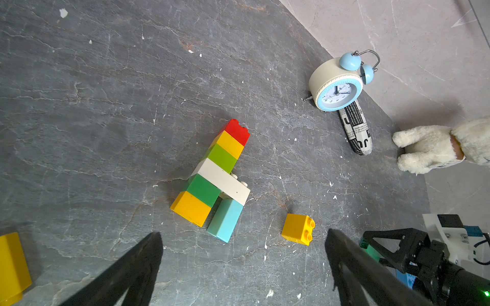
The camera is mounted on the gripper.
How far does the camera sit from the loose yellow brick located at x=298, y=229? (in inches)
9
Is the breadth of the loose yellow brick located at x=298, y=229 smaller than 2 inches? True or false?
True.
